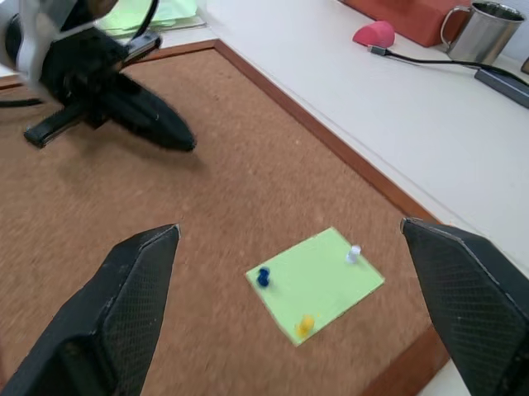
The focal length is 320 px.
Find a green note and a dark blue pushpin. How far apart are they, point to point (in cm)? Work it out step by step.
Green note: at (315, 282), depth ≈ 20.0 cm
Dark blue pushpin: at (263, 280), depth ≈ 19.2 cm
Offset across the image ≈ 3.3 cm
Depth offset = 20.0 - 19.2 = 0.8 cm
Total distance = √(offset across the image² + depth offset²) = √(3.3² + 0.8²) = 3.4 cm
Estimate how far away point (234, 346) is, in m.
0.170
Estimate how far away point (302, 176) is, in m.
0.263
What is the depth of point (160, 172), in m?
0.245
